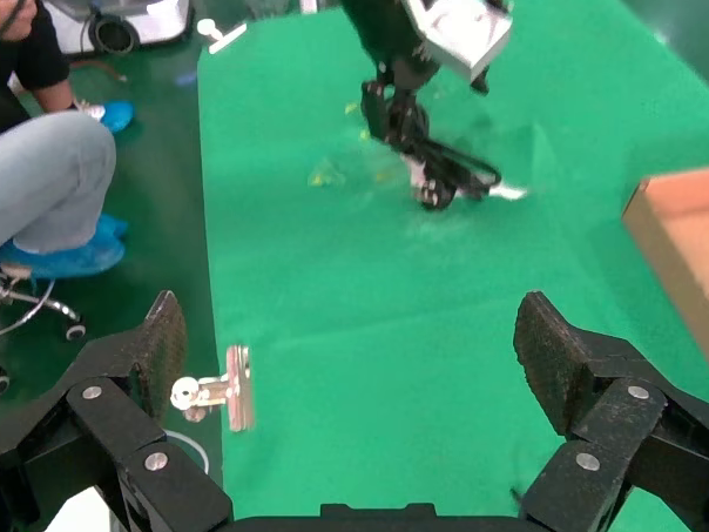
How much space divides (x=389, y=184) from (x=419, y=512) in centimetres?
50.7

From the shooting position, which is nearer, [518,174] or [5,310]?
[518,174]

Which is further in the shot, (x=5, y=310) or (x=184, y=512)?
(x=5, y=310)

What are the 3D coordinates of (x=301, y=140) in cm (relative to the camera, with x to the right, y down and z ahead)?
(-6.5, -15.0, 61.3)

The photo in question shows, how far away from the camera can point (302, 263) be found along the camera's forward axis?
0.505 metres

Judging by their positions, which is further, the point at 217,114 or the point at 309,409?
the point at 217,114

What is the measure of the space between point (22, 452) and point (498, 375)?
390 millimetres

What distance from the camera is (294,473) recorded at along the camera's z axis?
0.385 m

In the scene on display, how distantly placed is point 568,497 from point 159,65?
2374mm

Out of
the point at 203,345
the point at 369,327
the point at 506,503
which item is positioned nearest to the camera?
the point at 506,503

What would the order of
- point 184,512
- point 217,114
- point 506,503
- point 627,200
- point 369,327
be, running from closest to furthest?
point 184,512 < point 506,503 < point 369,327 < point 627,200 < point 217,114

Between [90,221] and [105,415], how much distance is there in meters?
1.083

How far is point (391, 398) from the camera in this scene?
419mm

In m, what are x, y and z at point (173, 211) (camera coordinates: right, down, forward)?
(-0.583, -0.173, 1.604)

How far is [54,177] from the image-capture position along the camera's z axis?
90.5 centimetres

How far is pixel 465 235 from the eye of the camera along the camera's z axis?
51.8 cm

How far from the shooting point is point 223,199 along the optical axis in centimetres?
56.1

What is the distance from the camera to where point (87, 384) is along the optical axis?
9.9 cm

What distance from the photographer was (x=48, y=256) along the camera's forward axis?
1.107 meters

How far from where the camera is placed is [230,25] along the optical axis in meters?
2.242

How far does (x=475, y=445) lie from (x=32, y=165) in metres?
0.876

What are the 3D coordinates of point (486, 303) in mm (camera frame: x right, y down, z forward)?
(117, 34, 470)

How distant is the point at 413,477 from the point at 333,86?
0.495 m
